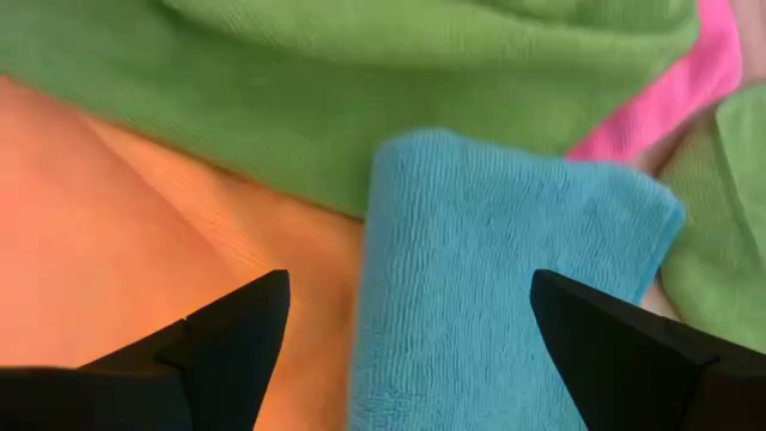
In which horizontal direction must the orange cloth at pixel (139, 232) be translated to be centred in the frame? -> right
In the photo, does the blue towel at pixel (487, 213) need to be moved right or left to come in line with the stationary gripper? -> left
